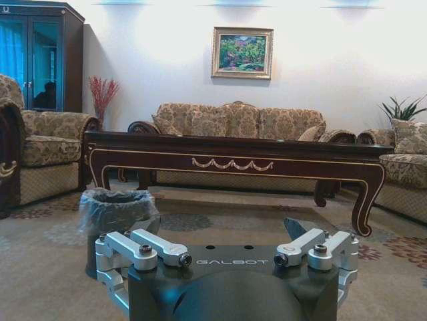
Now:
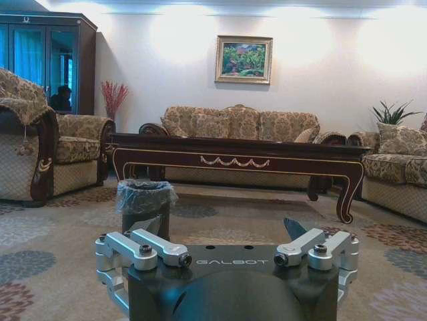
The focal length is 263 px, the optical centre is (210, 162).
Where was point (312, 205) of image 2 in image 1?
[321, 213]
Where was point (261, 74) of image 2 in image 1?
[261, 68]
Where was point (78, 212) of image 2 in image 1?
[45, 226]
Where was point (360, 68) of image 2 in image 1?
[368, 61]
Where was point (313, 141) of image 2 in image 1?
[319, 140]
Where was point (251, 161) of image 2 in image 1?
[251, 163]
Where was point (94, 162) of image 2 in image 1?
[74, 165]
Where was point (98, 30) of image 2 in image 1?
[86, 22]
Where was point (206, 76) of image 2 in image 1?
[202, 71]
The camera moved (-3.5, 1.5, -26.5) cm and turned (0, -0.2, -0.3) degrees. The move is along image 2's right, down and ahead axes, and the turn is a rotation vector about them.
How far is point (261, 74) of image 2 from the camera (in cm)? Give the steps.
In image 1: (261, 68)
Lens distortion: small
Corrected for the turn = (261, 68) rotated by (0, 0.2, 0.3) degrees = (262, 68)
Disparity in y = 68 - 74 = -6 px, too small to triangulate
Estimated depth ≈ 373.1 cm
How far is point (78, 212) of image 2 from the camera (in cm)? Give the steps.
In image 1: (45, 226)
Lens distortion: small
Corrected for the turn = (45, 226) rotated by (0, 0.2, 0.3) degrees = (46, 225)
Disparity in x = 46 - 78 = -32 px
Pixels from centre = 46 - 210 = -164 px
Depth = (focal length × move right - pixels from centre × move ahead) / disparity = (263 × (-3.5) - (-164) × (-26.5)) / (-32) = (-920.5 - 4346) / (-32) = -5266.5 / (-32) = 164.6 cm
